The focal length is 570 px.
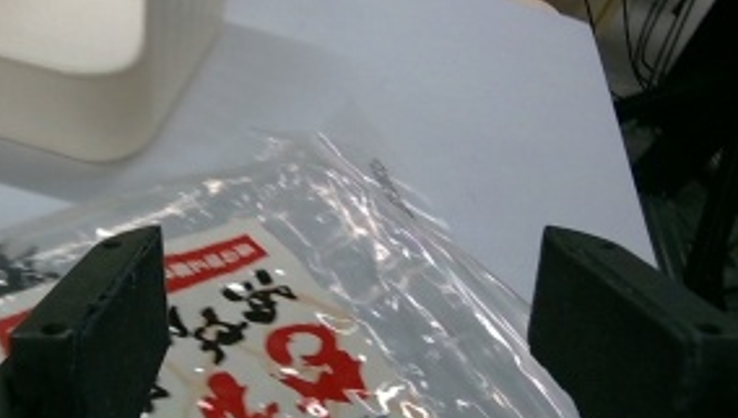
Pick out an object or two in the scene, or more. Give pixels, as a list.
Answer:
- clear bag [339,344]

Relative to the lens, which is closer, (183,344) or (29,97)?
(183,344)

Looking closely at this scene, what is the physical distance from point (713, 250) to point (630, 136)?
440mm

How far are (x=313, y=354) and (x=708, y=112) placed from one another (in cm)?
124.4

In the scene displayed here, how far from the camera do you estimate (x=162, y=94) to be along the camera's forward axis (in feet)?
0.70

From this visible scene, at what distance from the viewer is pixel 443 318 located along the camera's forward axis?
0.20m

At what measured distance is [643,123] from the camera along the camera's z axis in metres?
1.25

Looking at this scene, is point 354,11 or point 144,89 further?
point 354,11

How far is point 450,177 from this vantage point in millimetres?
257

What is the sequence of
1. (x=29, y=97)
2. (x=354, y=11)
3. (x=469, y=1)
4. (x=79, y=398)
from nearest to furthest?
(x=79, y=398) → (x=29, y=97) → (x=354, y=11) → (x=469, y=1)

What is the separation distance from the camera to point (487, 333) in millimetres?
204

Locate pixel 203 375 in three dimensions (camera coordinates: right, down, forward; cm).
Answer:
(-4.3, 4.4, 14.3)

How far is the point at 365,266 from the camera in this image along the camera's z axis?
0.689 ft

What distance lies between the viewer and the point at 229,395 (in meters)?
0.14

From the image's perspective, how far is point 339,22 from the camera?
32.3cm

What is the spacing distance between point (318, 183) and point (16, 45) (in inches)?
5.96

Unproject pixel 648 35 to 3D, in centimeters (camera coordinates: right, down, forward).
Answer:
(74.7, -47.0, 163.2)
